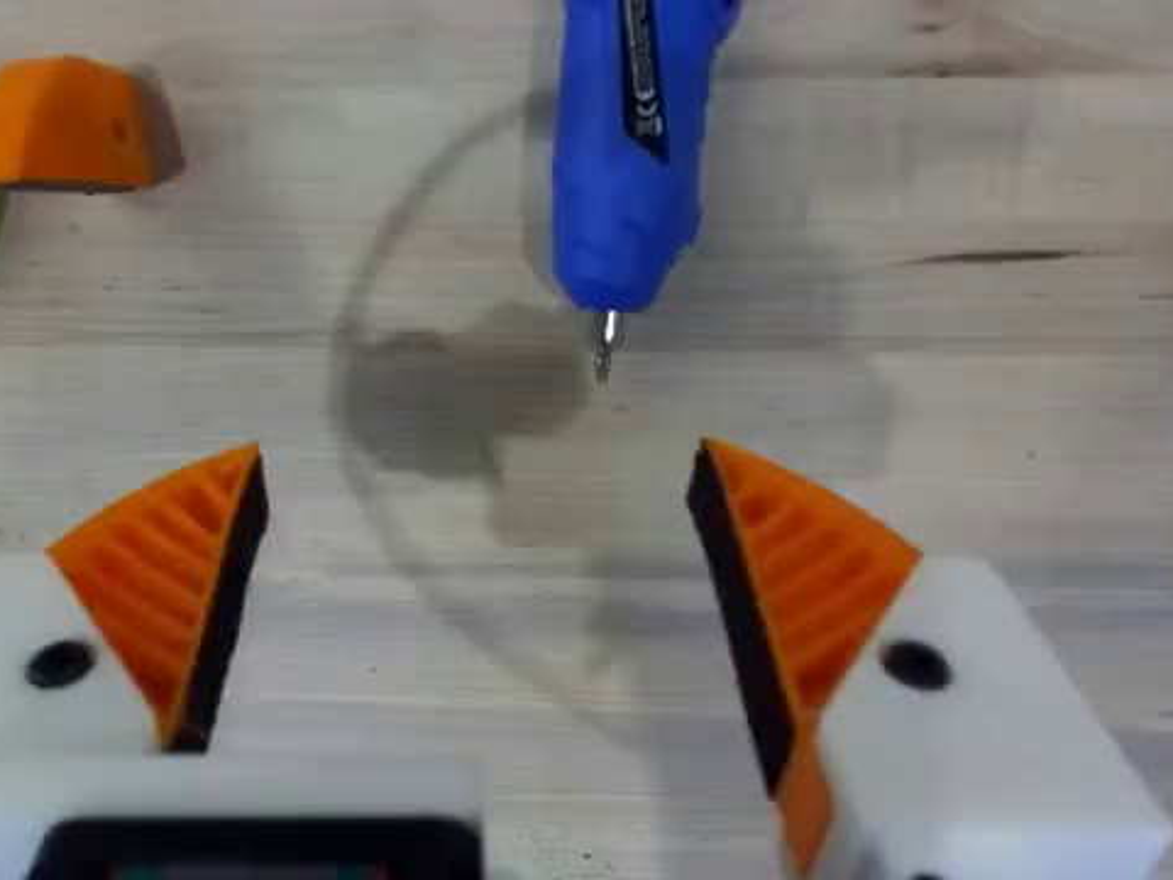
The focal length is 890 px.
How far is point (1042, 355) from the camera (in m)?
0.314
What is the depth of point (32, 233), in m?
0.328
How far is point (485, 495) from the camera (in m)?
0.340
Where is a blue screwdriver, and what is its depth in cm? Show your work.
Location: (631, 147)
Opposite edges: (551, 180), (698, 191)
Apparent size = sqrt((698 - 551)^2 + (191 - 180)^2) = 147 px
Actual size: about 4.5 cm
Depth = focal length * actual size / apparent size = 890 * 4.5 / 147 = 27.2 cm
